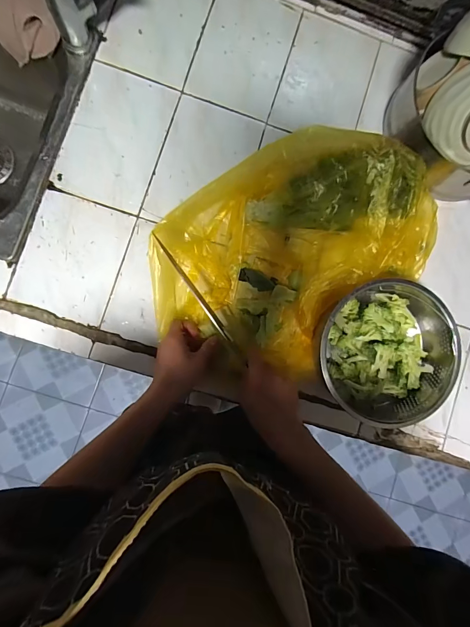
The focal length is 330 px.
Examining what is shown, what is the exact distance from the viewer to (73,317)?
512 mm

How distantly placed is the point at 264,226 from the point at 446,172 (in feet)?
1.021

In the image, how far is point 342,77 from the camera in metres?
0.569

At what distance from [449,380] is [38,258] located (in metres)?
0.650

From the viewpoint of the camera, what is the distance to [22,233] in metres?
0.505

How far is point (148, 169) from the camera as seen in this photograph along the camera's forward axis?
0.534 m

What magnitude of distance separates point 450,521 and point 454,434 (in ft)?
3.429

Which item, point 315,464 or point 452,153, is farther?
point 452,153

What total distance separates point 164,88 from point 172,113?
0.044 meters

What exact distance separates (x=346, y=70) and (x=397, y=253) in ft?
1.116

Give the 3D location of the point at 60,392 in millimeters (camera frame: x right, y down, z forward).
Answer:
(-619, 280, 1173)

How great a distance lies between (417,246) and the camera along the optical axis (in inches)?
20.13

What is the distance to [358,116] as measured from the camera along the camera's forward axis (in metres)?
0.567

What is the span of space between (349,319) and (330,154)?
0.243 metres

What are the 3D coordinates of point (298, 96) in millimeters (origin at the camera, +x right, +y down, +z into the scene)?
(108, -369, 562)

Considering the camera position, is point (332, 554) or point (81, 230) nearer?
point (332, 554)

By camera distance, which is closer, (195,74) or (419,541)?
(195,74)

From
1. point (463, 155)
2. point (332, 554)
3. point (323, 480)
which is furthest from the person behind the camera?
point (463, 155)

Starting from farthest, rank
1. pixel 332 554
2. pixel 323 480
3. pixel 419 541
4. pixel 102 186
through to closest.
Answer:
pixel 419 541, pixel 102 186, pixel 323 480, pixel 332 554

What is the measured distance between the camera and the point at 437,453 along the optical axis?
0.552 m

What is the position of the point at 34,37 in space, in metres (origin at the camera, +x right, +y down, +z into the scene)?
(-0.313, -0.431, 0.516)

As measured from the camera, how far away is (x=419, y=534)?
126.1 centimetres

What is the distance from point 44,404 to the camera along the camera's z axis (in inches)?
45.98
